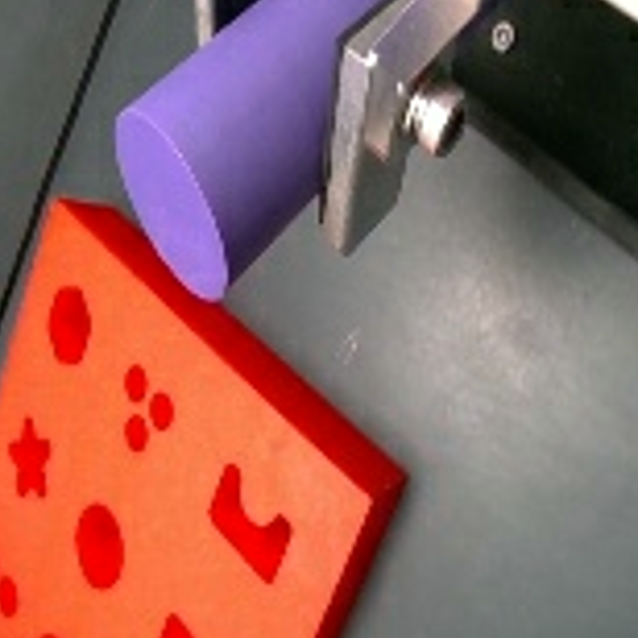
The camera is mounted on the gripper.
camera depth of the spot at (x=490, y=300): 31.2 centimeters.
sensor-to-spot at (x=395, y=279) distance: 33.2 centimeters.
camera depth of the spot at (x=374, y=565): 34.0 centimeters.
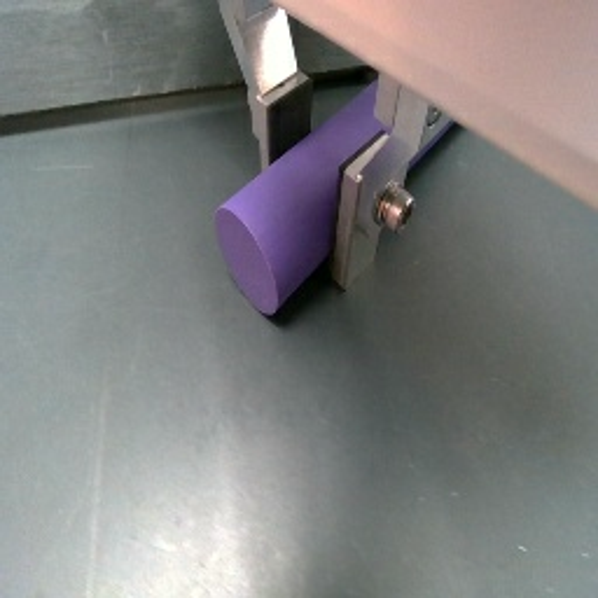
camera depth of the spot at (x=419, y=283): 14.1 centimeters.
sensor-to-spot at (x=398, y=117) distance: 10.1 centimeters.
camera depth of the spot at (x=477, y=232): 15.3 centimeters.
